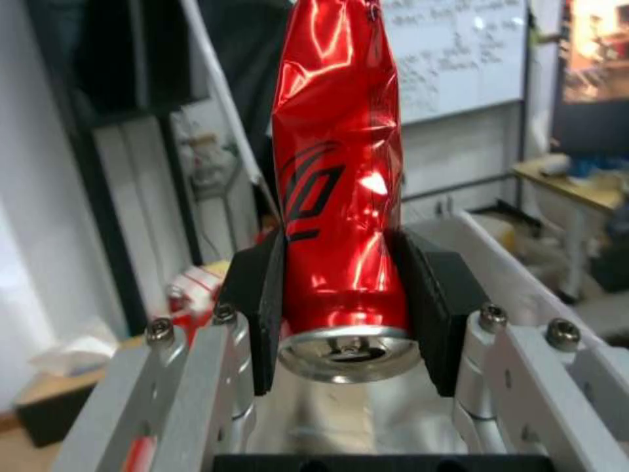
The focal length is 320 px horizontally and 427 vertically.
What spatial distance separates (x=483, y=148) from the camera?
8.693 ft

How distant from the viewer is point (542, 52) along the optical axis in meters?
2.25

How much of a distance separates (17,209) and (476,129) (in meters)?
2.79

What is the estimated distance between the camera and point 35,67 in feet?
2.19

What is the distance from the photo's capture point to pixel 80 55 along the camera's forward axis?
64.9cm

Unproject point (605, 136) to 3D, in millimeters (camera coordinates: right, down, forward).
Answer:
(876, -225, 965)

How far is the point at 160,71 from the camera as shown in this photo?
3.000ft

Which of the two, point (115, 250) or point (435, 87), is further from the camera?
point (435, 87)

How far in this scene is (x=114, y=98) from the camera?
73.5 cm

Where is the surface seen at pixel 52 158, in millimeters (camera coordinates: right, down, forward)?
(-580, -126, 694)

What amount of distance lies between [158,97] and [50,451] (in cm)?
67.2

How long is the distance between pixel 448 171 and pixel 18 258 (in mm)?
2687

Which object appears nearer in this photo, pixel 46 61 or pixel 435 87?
pixel 46 61

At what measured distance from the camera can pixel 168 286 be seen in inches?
43.24

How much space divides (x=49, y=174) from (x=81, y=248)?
14.6 centimetres

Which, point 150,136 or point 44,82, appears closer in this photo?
point 44,82

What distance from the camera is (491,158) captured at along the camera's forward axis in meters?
2.69
